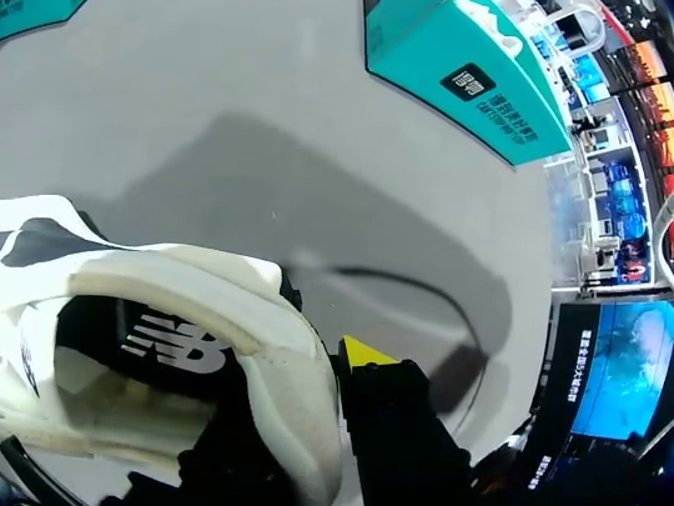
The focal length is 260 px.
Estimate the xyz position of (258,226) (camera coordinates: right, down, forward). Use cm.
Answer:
(-6.0, -2.0, 19.6)

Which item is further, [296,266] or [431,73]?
[431,73]

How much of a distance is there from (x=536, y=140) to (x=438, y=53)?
24.6cm

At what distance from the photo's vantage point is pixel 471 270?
1.057 feet

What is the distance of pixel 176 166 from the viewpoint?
166mm

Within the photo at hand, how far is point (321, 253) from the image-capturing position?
22.0 cm

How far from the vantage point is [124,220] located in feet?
0.478

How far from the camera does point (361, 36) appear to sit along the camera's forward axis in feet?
0.862

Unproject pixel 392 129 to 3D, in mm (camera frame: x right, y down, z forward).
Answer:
(64, -137, 269)

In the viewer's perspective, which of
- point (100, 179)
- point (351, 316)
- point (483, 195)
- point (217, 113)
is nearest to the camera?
point (100, 179)

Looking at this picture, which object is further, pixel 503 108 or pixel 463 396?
pixel 463 396

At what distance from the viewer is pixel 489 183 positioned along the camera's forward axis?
365mm

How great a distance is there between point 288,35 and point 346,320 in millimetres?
303

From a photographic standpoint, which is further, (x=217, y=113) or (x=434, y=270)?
(x=434, y=270)

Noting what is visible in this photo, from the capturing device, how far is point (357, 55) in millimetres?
256

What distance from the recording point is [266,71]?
0.202 m

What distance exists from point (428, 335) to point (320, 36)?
0.368 metres

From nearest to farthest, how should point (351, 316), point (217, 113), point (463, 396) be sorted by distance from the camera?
point (217, 113) < point (351, 316) < point (463, 396)

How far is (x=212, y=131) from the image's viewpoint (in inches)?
7.07

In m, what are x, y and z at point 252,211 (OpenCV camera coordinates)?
(-0.065, -0.032, 0.194)

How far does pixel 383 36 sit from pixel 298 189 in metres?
0.215

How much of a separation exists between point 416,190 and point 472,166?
0.144m

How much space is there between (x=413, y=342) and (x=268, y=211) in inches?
7.83
